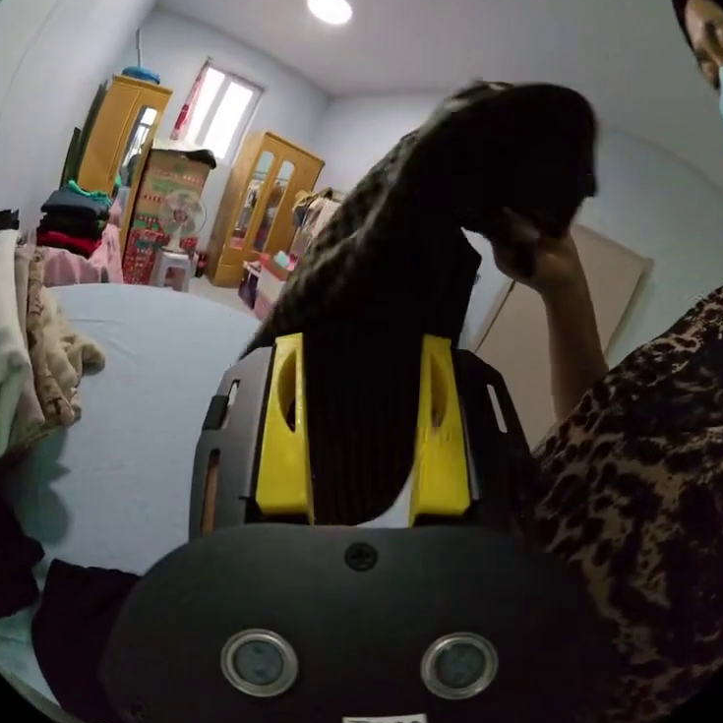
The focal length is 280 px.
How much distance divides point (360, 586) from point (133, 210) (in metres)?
3.904

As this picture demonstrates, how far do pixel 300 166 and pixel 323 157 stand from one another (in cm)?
54.6

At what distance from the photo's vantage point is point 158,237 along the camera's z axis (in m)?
2.647

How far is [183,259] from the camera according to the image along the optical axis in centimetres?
269.1

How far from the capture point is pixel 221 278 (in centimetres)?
359.8

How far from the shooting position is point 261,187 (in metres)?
3.210

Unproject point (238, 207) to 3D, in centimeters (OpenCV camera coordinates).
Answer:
(-167.8, -206.9, 317.8)

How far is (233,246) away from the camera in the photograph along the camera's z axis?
3.487m

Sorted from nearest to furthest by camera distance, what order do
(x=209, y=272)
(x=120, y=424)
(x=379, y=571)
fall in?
(x=379, y=571) < (x=120, y=424) < (x=209, y=272)

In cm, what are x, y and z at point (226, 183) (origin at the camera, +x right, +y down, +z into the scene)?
(-195.8, -253.4, 320.2)

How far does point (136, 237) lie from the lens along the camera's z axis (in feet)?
8.088

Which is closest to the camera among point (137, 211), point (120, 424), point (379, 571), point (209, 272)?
point (379, 571)

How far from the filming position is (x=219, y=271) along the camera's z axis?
11.590 ft

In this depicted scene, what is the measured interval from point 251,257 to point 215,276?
0.603 m

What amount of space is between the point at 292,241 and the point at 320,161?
1.337 m

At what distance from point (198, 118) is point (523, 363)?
509.3cm

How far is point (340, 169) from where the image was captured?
11.451ft

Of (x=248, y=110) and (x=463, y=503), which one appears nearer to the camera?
(x=463, y=503)

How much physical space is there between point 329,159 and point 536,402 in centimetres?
434.6

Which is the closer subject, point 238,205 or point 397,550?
point 397,550

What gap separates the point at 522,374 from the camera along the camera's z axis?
255.7 cm

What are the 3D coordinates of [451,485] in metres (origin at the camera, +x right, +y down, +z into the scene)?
(0.024, 0.033, 0.068)

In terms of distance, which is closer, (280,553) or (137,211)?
(280,553)
